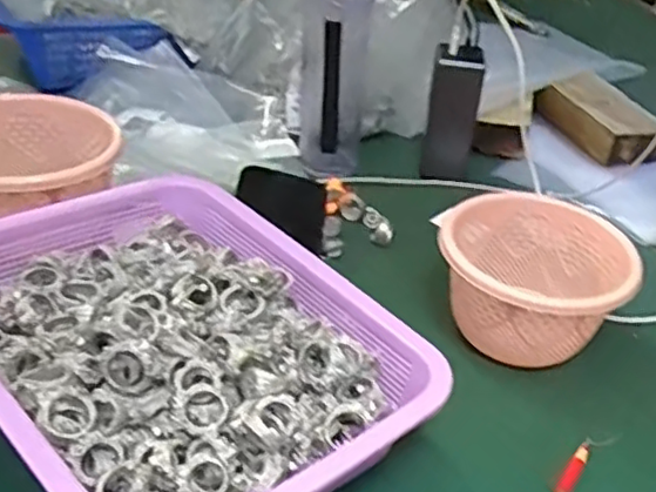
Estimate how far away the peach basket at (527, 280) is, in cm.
56.8
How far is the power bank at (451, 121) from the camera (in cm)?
74.9
